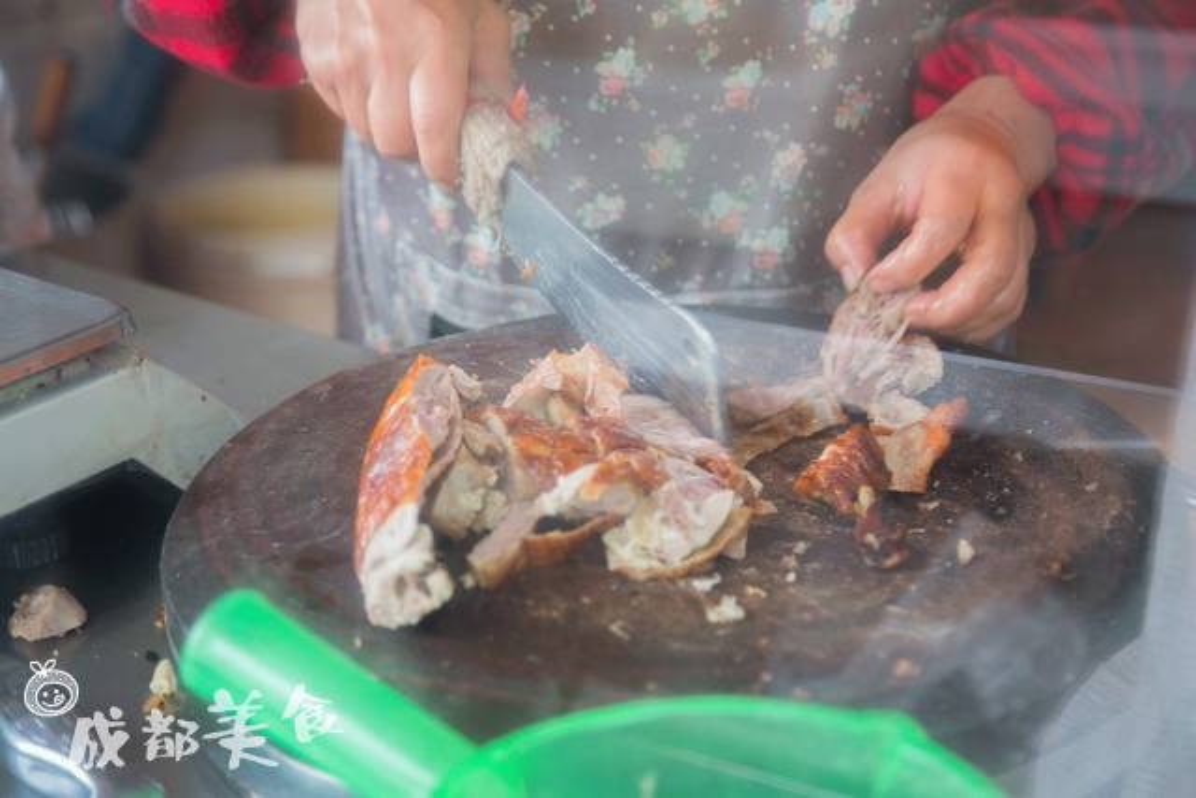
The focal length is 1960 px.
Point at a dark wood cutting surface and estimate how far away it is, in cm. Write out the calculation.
Position in the image: (791, 574)
Endpoints: (163, 559), (1135, 567)
Span in pixels = sqrt((1135 - 163)**2 + (567 - 559)**2) = 972 px
Actual span ~ 41.5 cm
Distance from the camera = focal length * actual span / span in pixels = 1960 * 41.5 / 972 = 83.7 cm
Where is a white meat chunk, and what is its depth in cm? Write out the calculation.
Position in the image: (45, 613)
Endpoints: (8, 623), (81, 606)
Span in pixels = sqrt((81 - 8)**2 + (623 - 606)**2) = 75 px
Actual span ~ 3.3 cm
Distance from the camera = focal length * actual span / span in pixels = 1960 * 3.3 / 75 = 86.2 cm
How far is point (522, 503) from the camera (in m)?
0.859
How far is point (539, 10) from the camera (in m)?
1.126
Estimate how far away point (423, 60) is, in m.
0.971
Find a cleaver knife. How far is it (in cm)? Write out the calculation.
Position in the image: (615, 307)
Endpoints: (503, 197), (726, 417)
Span in pixels = sqrt((726 - 503)**2 + (417 - 197)**2) = 313 px
Actual span ~ 15.2 cm
Distance from the camera = focal length * actual span / span in pixels = 1960 * 15.2 / 313 = 95.2 cm
